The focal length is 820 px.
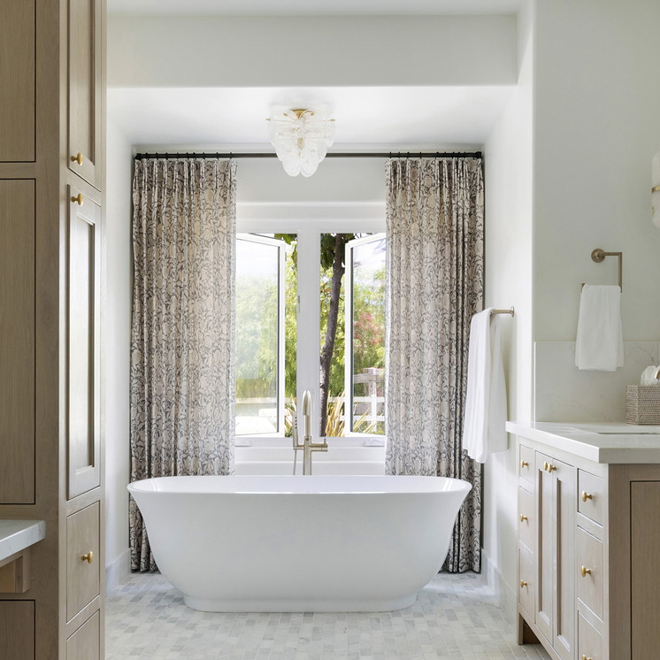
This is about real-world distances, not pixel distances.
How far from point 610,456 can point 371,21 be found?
8.26 feet

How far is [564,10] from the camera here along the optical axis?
11.8 feet

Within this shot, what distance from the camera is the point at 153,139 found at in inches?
184

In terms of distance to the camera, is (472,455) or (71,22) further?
(472,455)

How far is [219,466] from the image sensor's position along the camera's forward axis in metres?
4.62

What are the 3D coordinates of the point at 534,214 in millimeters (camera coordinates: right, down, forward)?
(863, -485, 3540)

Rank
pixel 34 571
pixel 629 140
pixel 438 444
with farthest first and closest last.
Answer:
pixel 438 444, pixel 629 140, pixel 34 571

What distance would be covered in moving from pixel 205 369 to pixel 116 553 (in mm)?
1130

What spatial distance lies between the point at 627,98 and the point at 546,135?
0.38 metres

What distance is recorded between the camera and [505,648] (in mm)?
3354

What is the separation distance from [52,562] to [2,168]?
1.00 meters

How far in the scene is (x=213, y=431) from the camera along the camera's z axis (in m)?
4.62

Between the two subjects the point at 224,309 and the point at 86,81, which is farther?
the point at 224,309

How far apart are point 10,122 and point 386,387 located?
3.01m

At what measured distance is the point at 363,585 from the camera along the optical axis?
3.74m

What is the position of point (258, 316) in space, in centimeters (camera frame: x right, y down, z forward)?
(-43, -8, 495)

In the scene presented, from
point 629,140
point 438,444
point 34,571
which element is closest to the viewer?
point 34,571

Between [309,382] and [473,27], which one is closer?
[473,27]

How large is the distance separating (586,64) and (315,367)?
7.26 ft

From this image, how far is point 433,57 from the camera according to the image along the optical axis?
3.88 metres

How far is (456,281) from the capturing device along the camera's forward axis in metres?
4.71

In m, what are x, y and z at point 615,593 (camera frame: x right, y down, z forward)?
(0.77, 0.71, 2.21)

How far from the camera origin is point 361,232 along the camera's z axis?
497cm
